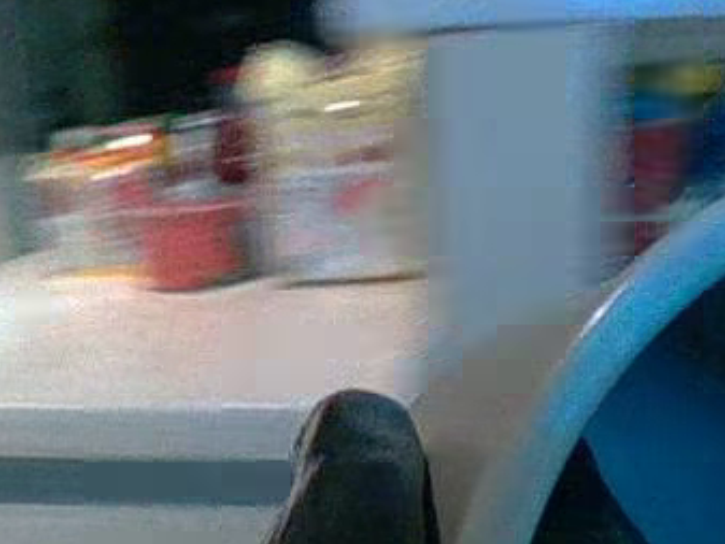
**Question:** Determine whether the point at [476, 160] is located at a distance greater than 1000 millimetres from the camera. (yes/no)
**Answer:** no

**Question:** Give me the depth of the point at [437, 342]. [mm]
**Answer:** Roughly 464 millimetres from the viewpoint.

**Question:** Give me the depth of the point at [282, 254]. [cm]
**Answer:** Somewhere near 83.8 centimetres.

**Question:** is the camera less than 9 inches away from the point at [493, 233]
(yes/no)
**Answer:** no

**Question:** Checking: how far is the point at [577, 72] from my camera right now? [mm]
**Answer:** 424 millimetres, roughly.

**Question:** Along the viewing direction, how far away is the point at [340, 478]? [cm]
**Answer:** 7.0 centimetres or so.

